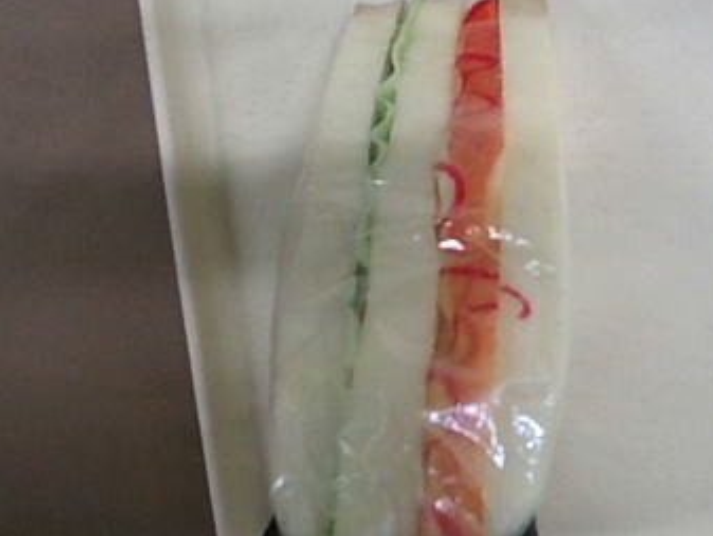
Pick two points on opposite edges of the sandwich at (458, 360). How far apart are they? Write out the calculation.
Real span ≈ 4.7 cm
Edges: (271, 356), (565, 363)
Span in pixels = √((565 − 271)² + (363 − 356)²) = 294 px
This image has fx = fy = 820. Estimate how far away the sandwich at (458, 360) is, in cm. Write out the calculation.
Distance from the camera = focal length × real span / span in pixels = 820 × 4.7 / 294 = 13.1 cm
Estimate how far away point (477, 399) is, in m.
0.121
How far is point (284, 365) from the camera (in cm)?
13.0
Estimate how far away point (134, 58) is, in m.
0.206
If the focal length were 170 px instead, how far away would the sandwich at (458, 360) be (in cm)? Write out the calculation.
Distance from the camera = focal length × real span / span in pixels = 170 × 4.7 / 294 = 2.7 cm
